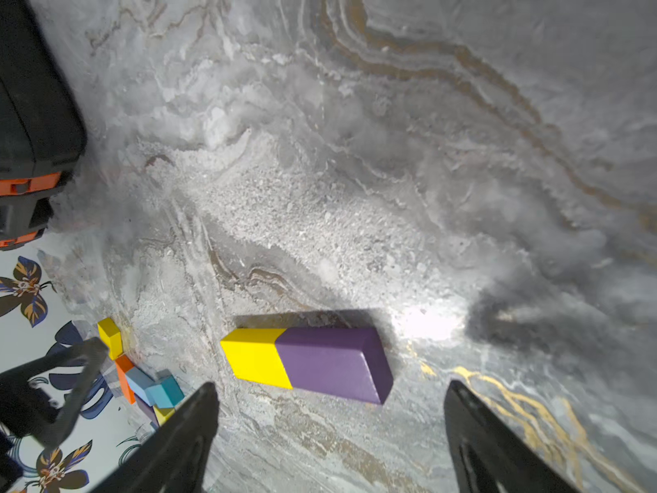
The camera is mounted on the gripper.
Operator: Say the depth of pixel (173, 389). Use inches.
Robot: Maybe 12.8 inches.
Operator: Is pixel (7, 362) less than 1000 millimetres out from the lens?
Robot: Yes.
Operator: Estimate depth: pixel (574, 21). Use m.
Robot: The camera is 0.069 metres from pixel (574, 21).
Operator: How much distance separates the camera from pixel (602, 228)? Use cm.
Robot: 7.9 centimetres from the camera.
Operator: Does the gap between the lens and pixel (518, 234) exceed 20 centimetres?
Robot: No.
